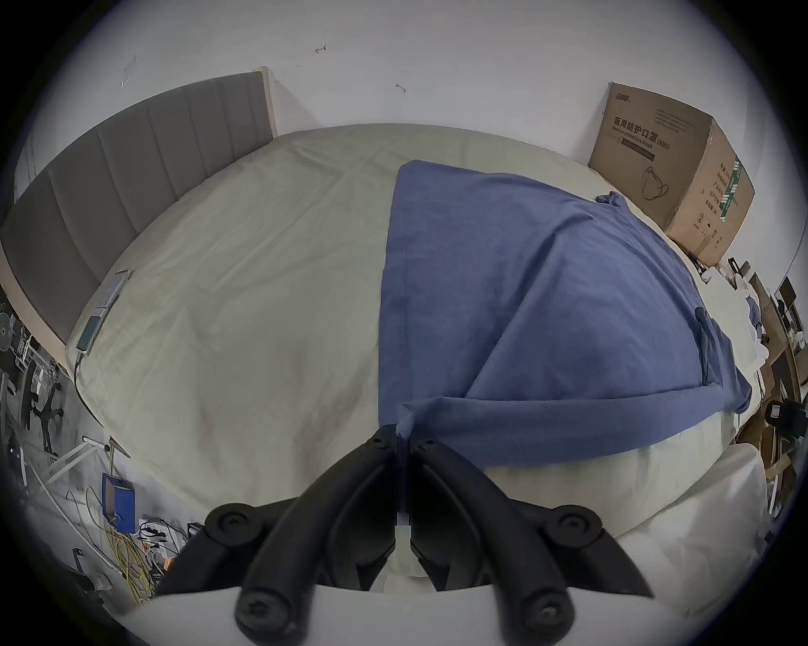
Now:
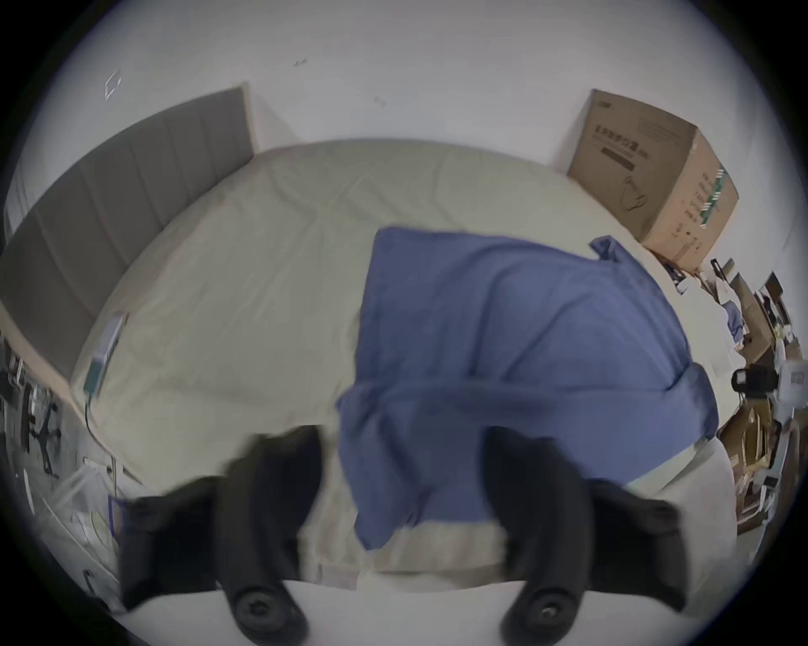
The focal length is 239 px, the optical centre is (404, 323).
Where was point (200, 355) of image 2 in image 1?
[202, 296]
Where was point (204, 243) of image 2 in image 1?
[220, 203]
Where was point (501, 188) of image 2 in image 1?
[527, 166]
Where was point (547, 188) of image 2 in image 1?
[570, 172]
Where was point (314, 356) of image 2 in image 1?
[336, 290]
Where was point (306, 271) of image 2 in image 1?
[330, 216]
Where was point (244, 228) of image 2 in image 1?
[264, 187]
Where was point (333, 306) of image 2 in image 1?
[361, 244]
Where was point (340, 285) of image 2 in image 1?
[369, 227]
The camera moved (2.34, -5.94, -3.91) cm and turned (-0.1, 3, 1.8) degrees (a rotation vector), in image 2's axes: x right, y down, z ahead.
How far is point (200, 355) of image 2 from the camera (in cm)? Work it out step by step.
Same point in image 1: (202, 296)
Lens distortion: too large to triangulate
Estimated depth ≈ 21.6 cm
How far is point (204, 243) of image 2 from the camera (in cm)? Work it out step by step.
Same point in image 1: (220, 203)
Lens distortion: too large to triangulate
Estimated depth ≈ 34.6 cm
